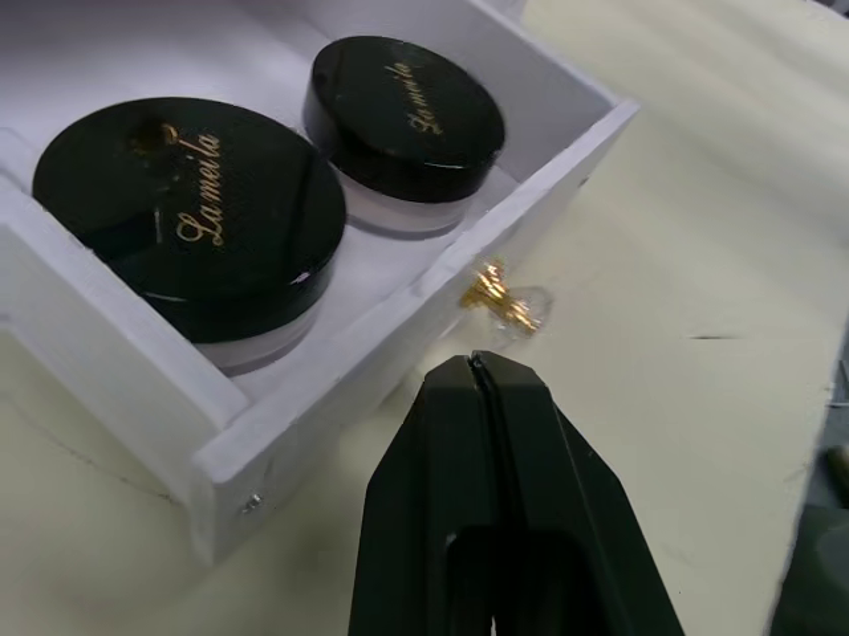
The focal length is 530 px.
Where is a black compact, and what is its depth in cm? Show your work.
Location: (214, 211)
Edges: (104, 109), (317, 305)
Size in pixels = sqrt((317 - 104)^2 + (305 - 109)^2) = 289 px
Real size ≈ 5.3 cm
Depth = focal length * real size / size in pixels = 530 * 5.3 / 289 = 9.7 cm
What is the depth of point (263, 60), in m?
0.158
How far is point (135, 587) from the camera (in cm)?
8.2
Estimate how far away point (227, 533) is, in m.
0.078
